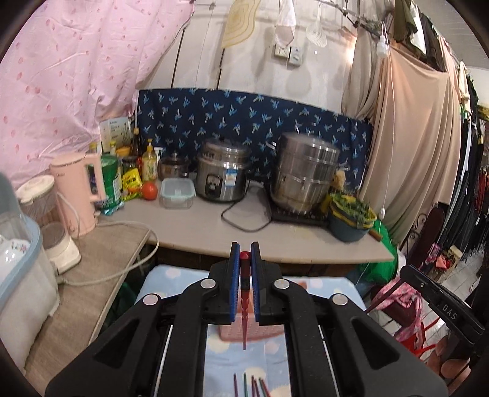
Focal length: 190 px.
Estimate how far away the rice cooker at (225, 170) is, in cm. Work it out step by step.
Real span ≈ 22.0 cm
Edge pixels: (197, 168), (246, 173)
Apparent span = √((246 − 197)² + (173 − 168)²) = 49 px
Depth = focal length × real span ÷ apparent span = 190 × 22.0 ÷ 49 = 85.3 cm
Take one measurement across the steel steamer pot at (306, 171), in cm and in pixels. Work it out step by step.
Real span ≈ 24.7 cm
Edge pixels: (275, 168), (332, 180)
Apparent span = √((332 − 275)² + (180 − 168)²) = 58 px
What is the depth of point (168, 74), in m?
0.897
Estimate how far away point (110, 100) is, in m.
0.640
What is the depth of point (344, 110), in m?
1.013
